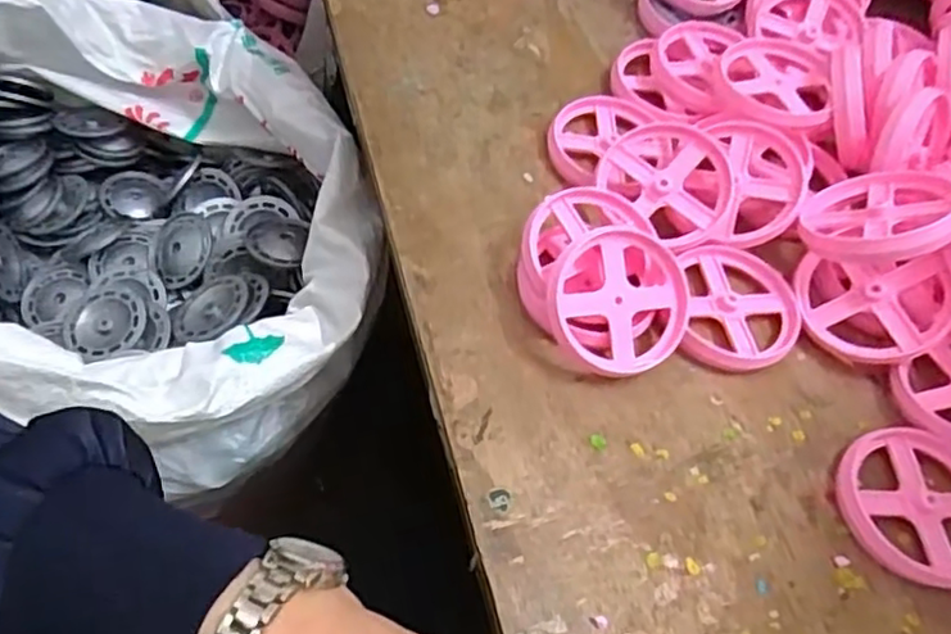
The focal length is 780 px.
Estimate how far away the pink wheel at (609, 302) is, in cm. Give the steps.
Endpoints: (616, 226), (616, 378)
Physical span ≈ 6.8 cm
Apparent span = 378 - 226 = 152 px
Distance = focal length × physical span / apparent span = 780 × 6.8 / 152 = 34.9 cm
